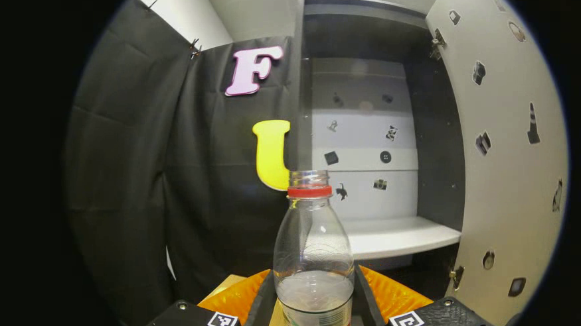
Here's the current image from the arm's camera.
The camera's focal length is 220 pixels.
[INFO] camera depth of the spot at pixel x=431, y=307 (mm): 63
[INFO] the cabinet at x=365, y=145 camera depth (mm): 680
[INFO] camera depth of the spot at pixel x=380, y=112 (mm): 689
